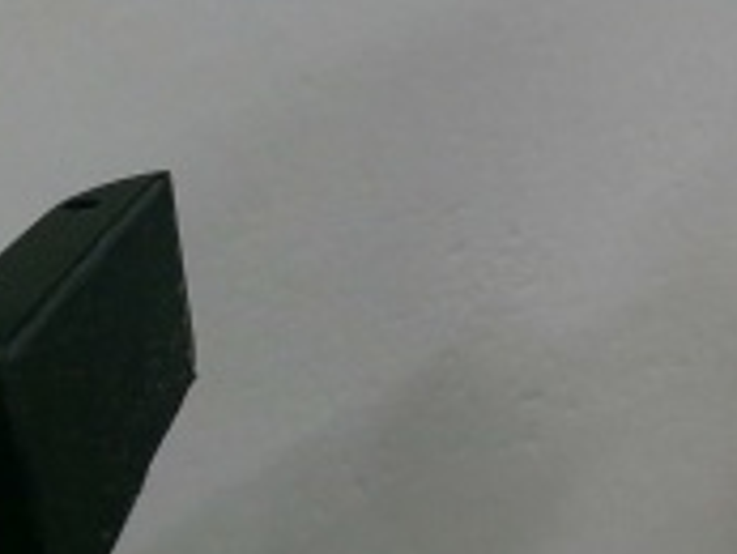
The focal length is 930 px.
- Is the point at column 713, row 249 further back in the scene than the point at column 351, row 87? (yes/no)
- No.
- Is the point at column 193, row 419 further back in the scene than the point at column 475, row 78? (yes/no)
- No.
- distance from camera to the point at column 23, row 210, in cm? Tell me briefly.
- It's roughly 16.2 cm from the lens.
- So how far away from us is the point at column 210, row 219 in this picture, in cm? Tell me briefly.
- That's 15.7 cm.
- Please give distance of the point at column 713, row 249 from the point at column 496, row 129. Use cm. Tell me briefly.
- Roughly 4.2 cm.
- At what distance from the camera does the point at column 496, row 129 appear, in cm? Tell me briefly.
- 15.8 cm or so.
